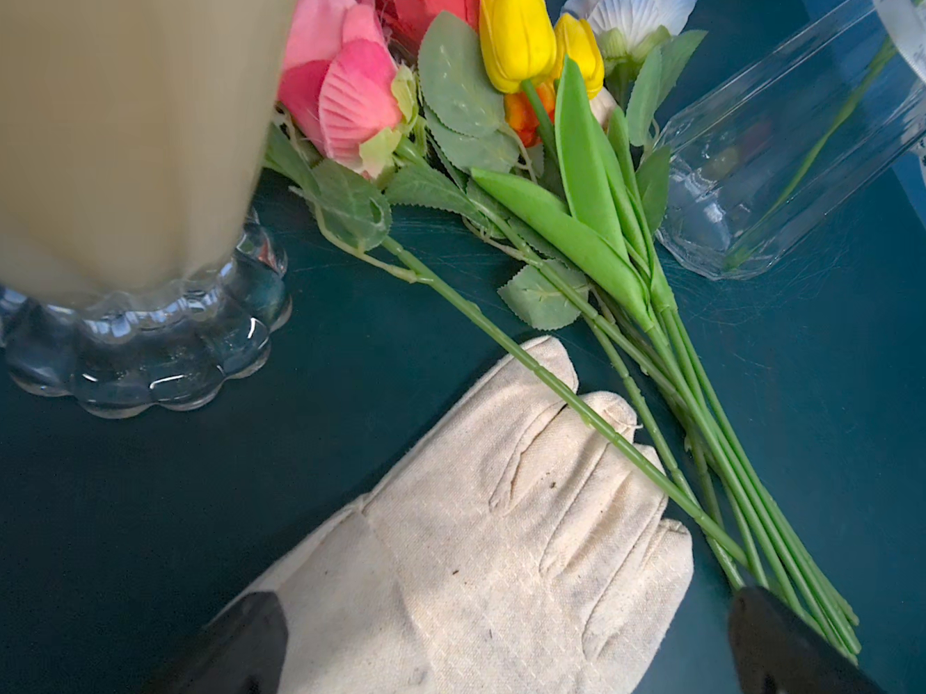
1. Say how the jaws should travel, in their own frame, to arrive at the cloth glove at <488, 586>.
Left by 9 millimeters / down by 79 millimeters / forward by 57 millimeters
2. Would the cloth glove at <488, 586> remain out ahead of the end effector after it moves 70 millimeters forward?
No
